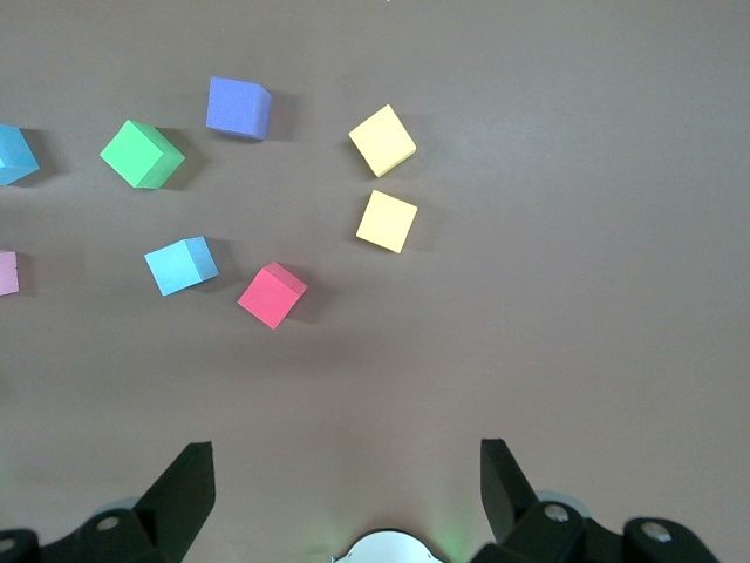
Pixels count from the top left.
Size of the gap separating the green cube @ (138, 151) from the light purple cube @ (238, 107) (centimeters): 6.2
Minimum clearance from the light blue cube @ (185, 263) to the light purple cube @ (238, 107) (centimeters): 14.4
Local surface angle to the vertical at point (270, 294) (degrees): 89
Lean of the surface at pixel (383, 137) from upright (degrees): 88
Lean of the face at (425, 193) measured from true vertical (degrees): 90
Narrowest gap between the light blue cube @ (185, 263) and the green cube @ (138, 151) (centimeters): 7.9
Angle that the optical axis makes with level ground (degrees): 80
